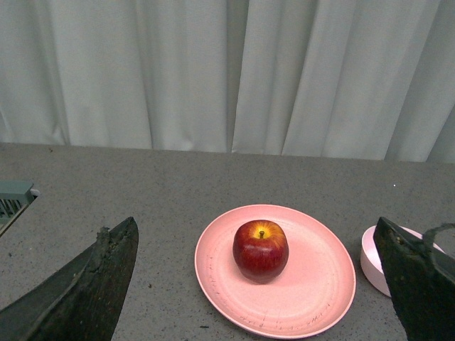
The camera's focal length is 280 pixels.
remaining TCP advance to the apple = 0.193 m
gripper advance to level with the plate located at (297,305) = 0.159 m
required lateral move for the plate located at (297,305) = right
the apple offset left or right of the gripper = 0.033 m right
